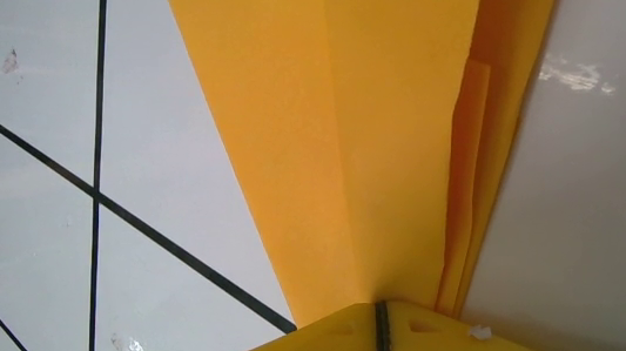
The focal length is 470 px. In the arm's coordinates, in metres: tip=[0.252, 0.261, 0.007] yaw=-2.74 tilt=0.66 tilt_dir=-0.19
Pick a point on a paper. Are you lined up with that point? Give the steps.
Paper: pixel (354, 82)
Going straight down, the gripper lands at: (390, 325)
Error right in the picture ≈ -0.004 m
Error up in the picture ≈ 0.049 m
Picture right, in the arm's axes = (cos(yaw), sin(yaw)) = (cos(-2.74), sin(-2.74)) = (-0.920, -0.391)
Picture up, in the arm's axes = (-sin(yaw), cos(yaw)) = (0.391, -0.920)
Move = error right × picture right + error up × picture up = -0.004 × (-0.920, -0.391) + 0.049 × (0.391, -0.920) = (0.023, -0.044) m
Goal = tip + move = (0.252, 0.261) + (0.023, -0.044) = (0.275, 0.217) m
Length of the move = √(0.023² + (-0.044)²) = 0.050 m
Lined up (within 0.02 m)? 0.050 ≥ 0.02, so no
